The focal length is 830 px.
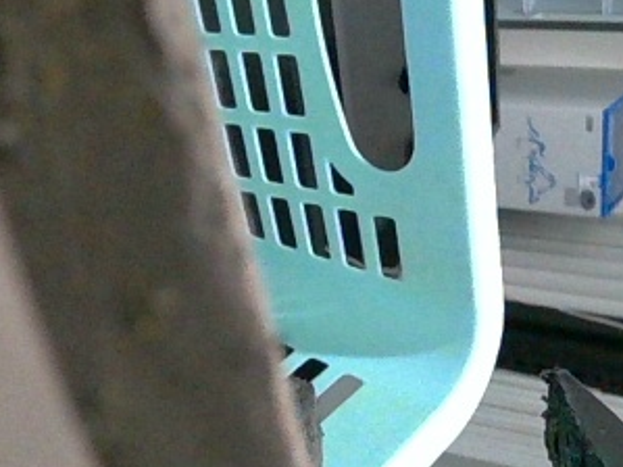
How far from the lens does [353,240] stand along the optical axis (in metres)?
0.282

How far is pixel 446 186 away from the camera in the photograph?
24.3cm

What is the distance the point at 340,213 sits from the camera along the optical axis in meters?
0.278

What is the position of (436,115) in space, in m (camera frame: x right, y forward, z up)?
(0.036, 0.233, 0.033)

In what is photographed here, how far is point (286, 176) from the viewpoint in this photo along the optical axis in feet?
0.937

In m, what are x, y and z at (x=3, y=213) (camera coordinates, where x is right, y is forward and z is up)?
(-0.023, 0.066, 0.002)

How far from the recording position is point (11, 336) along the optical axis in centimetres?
6.6

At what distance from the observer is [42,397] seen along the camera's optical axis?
6.7 cm

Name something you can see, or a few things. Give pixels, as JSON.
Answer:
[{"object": "handle", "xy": [363, 7]}]

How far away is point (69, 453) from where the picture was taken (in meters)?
0.069

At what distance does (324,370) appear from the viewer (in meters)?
0.290
